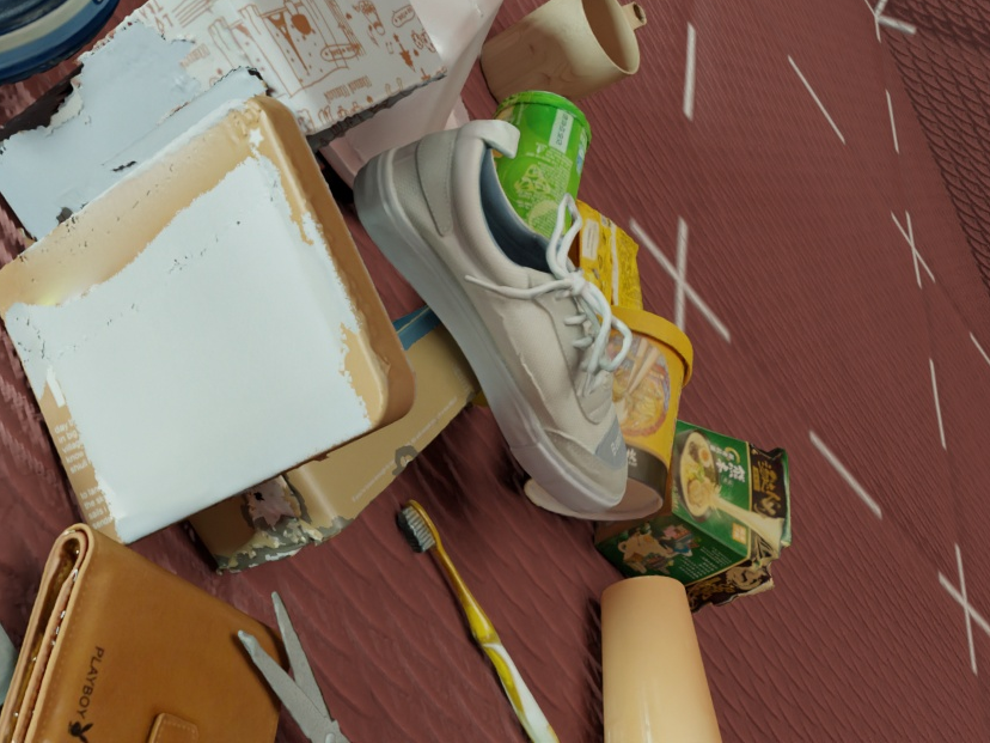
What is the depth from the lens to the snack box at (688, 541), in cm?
80.4
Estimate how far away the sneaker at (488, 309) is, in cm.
58.8
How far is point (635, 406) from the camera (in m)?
0.69
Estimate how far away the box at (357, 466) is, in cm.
55.8
